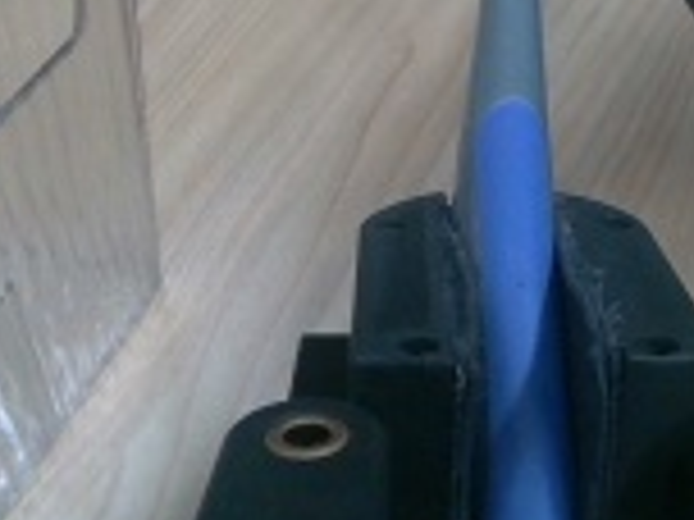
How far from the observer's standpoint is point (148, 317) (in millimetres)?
235

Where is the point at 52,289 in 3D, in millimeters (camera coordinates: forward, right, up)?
(190, -55, -6)

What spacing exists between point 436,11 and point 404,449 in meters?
0.258

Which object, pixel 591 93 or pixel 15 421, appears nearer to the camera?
pixel 15 421

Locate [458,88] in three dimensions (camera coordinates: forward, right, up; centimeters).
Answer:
(28.9, 3.3, 5.0)

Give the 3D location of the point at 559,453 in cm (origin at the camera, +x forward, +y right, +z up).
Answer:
(7.6, 1.7, -1.5)

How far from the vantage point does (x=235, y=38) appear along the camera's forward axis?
0.301m

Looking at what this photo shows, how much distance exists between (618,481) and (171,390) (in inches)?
6.39

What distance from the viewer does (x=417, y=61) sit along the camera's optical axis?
296mm

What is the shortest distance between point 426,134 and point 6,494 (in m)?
0.143

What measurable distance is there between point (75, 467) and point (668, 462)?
0.534ft

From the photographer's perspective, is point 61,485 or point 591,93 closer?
point 61,485

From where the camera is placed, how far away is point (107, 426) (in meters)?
0.217

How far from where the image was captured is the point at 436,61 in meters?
0.297

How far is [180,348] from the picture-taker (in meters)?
0.230

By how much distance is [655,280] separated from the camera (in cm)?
8.0

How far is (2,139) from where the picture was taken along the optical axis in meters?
0.156

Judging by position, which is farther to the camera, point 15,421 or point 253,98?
point 253,98

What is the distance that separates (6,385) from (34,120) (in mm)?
52

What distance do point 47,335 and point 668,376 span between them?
14.8cm

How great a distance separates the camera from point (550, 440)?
7.7 cm
